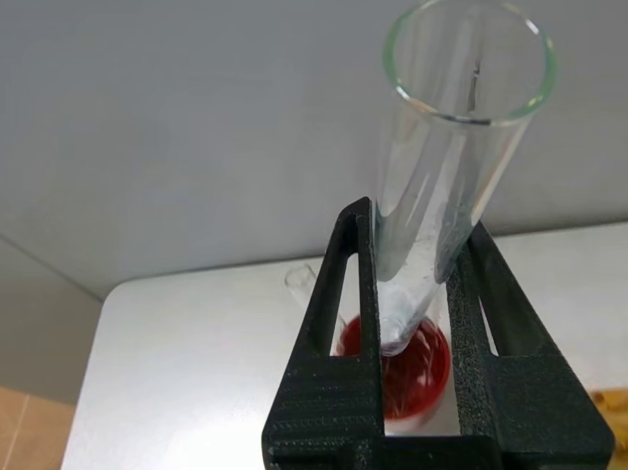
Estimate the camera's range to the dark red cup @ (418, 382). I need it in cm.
31.6 centimeters
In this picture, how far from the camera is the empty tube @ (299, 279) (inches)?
19.0 inches
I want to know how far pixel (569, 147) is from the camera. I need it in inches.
13.7 inches
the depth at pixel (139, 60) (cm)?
28.6 centimeters
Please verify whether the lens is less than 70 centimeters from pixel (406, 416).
yes
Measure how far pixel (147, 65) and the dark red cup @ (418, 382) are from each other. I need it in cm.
27.0 centimeters
